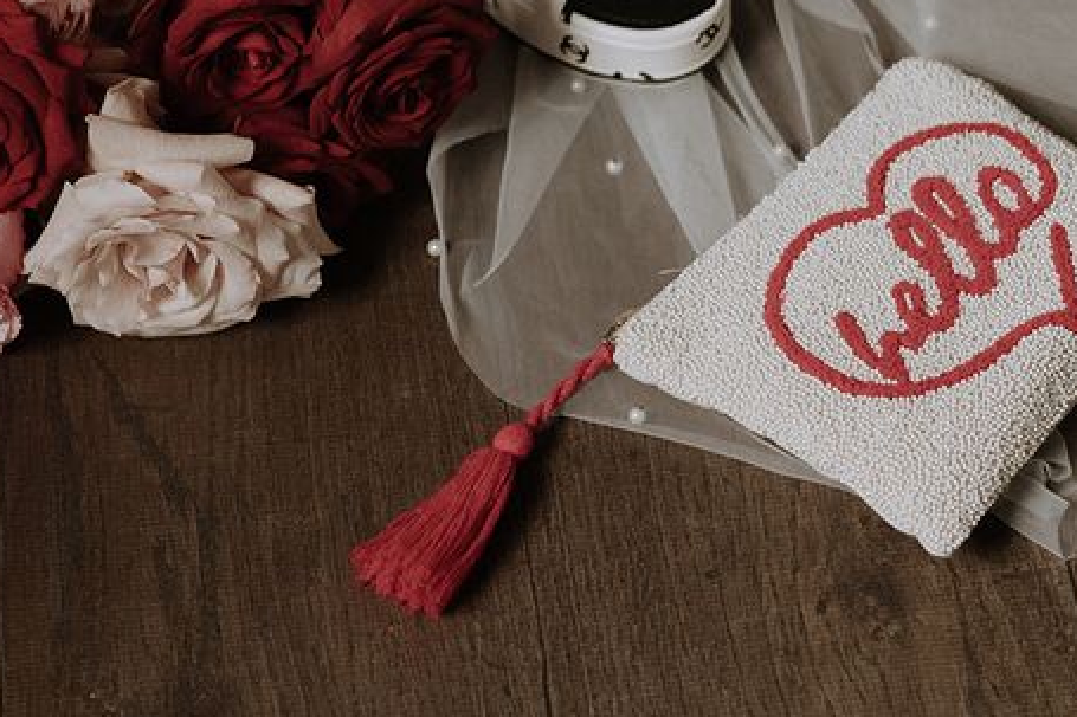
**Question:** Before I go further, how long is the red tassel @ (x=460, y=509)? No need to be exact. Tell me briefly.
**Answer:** In the real world, the longest dimension of the red tassel @ (x=460, y=509) is about 11 cm.

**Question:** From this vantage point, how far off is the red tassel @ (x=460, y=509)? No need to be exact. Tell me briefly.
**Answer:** Seen from the camera, the red tassel @ (x=460, y=509) lies at a depth of 104 cm.

